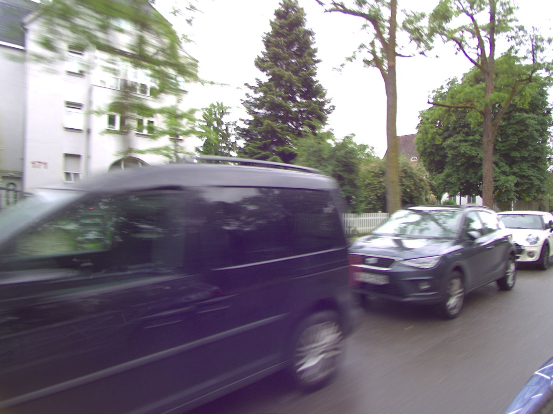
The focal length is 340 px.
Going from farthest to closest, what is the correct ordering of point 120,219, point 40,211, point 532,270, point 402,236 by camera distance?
point 532,270 > point 402,236 > point 120,219 > point 40,211

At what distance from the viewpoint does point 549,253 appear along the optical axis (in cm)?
858

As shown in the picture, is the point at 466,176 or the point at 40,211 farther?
the point at 466,176

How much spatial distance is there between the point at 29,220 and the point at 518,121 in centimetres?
3377

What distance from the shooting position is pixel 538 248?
331 inches

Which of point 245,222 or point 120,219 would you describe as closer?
point 120,219

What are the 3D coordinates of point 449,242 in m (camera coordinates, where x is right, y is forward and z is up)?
(2.42, 4.87, -0.48)

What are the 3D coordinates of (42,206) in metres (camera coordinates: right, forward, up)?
(-1.16, 1.68, 0.00)

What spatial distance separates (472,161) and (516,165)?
309 centimetres

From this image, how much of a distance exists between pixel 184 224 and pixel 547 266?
9.75m

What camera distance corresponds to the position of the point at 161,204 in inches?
79.7

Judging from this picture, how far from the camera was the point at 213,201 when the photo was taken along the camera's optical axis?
88.9 inches

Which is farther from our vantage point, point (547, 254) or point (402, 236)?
point (547, 254)

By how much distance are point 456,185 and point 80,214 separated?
3253cm

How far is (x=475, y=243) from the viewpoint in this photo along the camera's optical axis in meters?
5.20

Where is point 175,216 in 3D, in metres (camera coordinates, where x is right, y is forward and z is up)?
(-0.61, 2.06, -0.05)

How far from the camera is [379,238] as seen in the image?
5429 millimetres

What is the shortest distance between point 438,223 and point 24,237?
738cm

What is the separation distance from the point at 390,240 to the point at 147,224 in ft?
12.8

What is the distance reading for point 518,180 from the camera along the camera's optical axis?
27.1m

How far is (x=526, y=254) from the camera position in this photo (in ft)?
27.8

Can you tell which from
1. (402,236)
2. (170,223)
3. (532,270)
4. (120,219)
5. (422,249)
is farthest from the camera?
(532,270)

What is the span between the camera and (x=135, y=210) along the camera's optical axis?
1.86 metres
